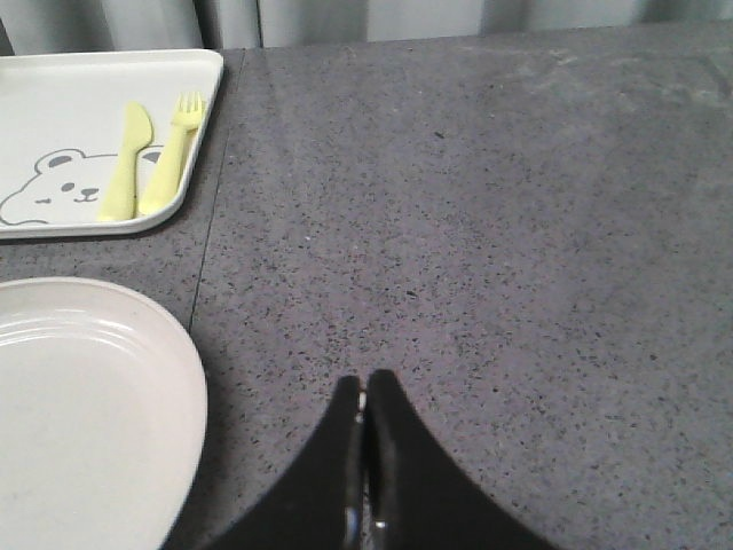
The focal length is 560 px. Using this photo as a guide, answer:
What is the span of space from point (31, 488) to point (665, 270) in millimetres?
347

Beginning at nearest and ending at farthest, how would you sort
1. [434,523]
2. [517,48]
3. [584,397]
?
[434,523] → [584,397] → [517,48]

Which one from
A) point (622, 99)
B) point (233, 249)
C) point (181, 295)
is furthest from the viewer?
point (622, 99)

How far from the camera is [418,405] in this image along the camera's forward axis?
0.271 meters

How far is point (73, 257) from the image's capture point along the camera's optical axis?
35.8 centimetres

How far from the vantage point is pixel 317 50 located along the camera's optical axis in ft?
1.918

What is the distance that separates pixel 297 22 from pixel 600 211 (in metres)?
0.378

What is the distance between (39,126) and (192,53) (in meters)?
0.159

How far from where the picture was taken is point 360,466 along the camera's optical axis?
8.1 centimetres

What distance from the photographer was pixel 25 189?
406 mm

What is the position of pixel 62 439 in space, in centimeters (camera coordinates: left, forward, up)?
(13.9, 26.3, -8.2)

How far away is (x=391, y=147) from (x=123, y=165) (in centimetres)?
20.2

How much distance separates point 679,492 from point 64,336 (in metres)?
0.303

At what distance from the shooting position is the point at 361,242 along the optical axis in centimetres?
36.0

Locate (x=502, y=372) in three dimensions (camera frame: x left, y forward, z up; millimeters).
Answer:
(-70, 284, -56)

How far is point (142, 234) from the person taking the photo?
1.220 feet

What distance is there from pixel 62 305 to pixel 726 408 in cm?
33.7

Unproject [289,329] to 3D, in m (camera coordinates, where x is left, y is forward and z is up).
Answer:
(0.040, 0.309, -0.037)

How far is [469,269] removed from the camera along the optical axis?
33.9 cm

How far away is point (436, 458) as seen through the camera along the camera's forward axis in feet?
0.264

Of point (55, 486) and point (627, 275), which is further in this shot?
point (627, 275)

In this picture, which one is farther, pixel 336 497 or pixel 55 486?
pixel 55 486

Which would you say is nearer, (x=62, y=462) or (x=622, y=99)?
(x=62, y=462)
